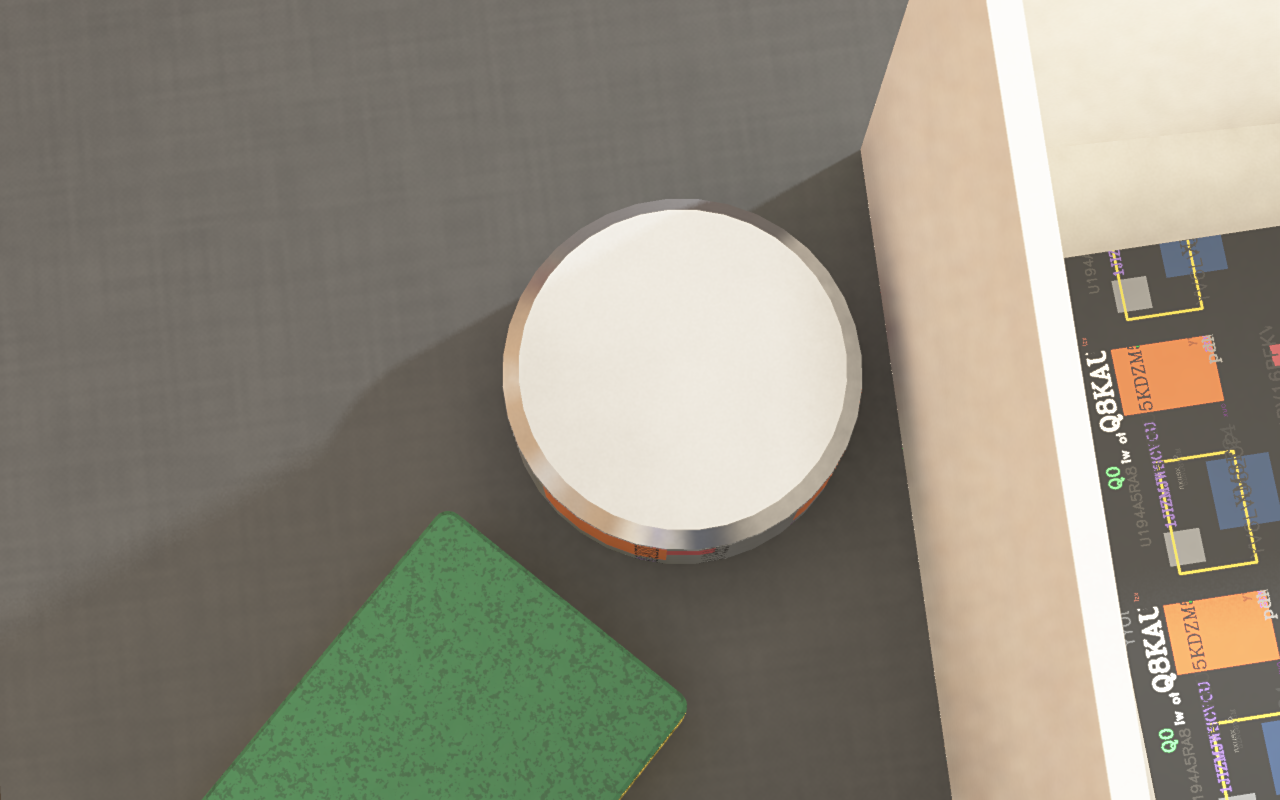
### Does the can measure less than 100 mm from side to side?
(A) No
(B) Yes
B

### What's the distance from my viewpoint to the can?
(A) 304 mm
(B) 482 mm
B

